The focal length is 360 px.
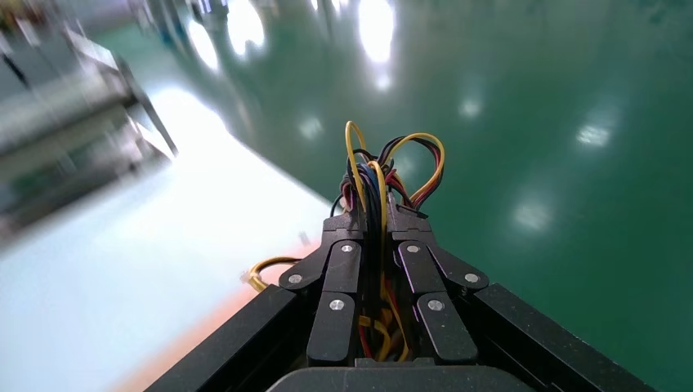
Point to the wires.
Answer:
(377, 184)

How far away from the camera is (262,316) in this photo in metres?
0.087
